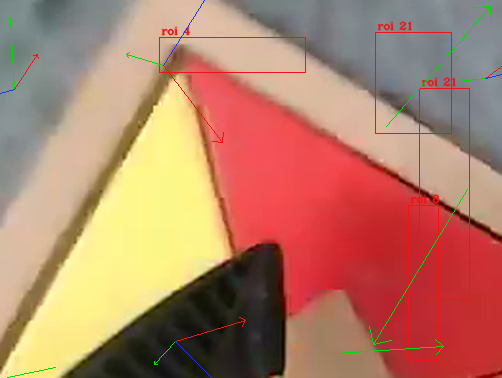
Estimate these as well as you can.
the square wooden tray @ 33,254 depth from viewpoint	15.5 cm
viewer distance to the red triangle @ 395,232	15.5 cm
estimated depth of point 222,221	15.6 cm
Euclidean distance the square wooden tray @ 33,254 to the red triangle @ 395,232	6.3 cm
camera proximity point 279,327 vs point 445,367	point 279,327
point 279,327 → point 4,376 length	6.1 cm
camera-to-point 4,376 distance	15.9 cm
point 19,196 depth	15.4 cm
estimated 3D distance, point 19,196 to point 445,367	8.1 cm
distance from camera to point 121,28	15.1 cm
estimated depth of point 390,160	15.4 cm
